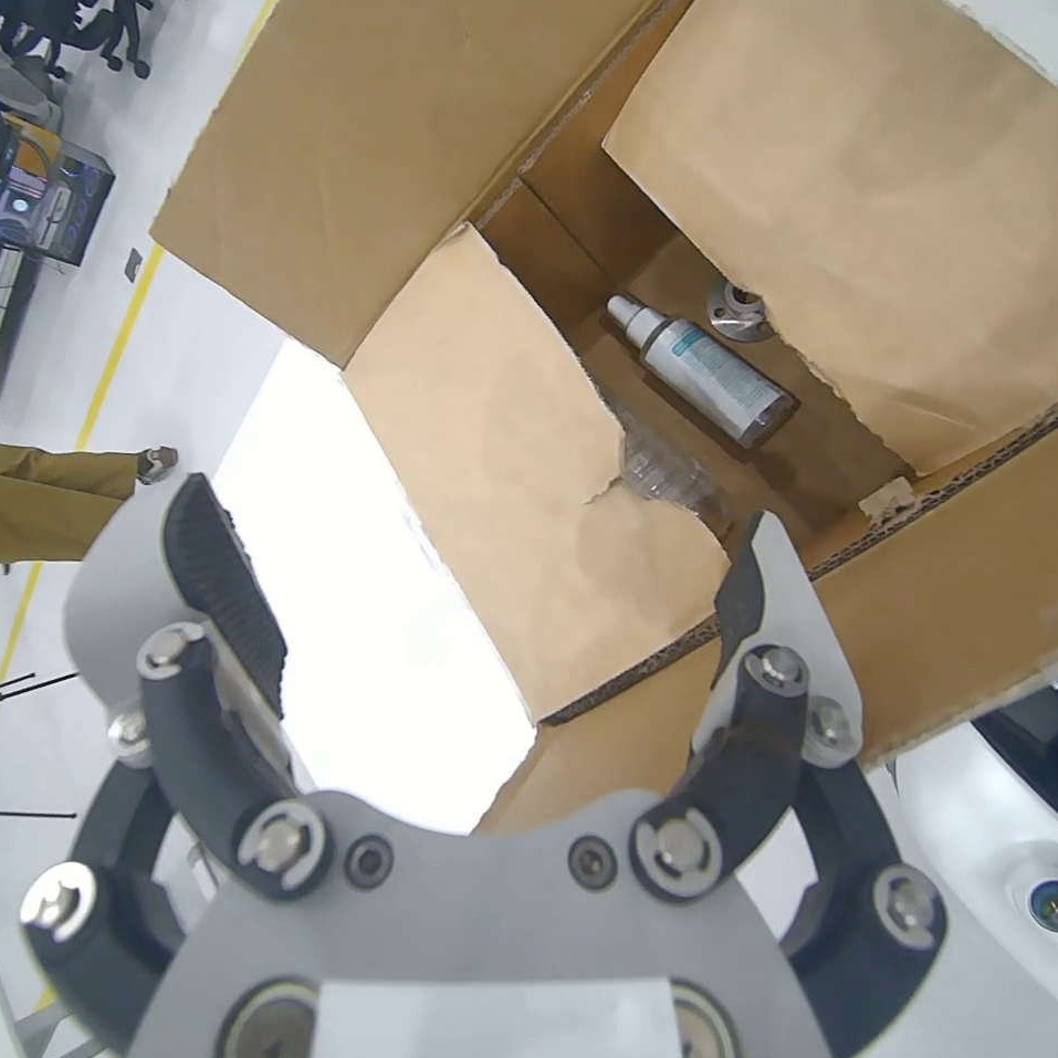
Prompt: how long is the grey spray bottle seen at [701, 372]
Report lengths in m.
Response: approx. 0.143 m

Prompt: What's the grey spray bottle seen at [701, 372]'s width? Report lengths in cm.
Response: approx. 4.0 cm

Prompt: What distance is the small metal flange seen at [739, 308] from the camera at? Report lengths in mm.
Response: approx. 341 mm

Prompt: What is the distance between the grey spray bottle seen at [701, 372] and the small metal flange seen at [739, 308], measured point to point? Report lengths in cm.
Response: approx. 5.3 cm

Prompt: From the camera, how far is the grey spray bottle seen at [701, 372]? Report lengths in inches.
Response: approx. 13.1 in

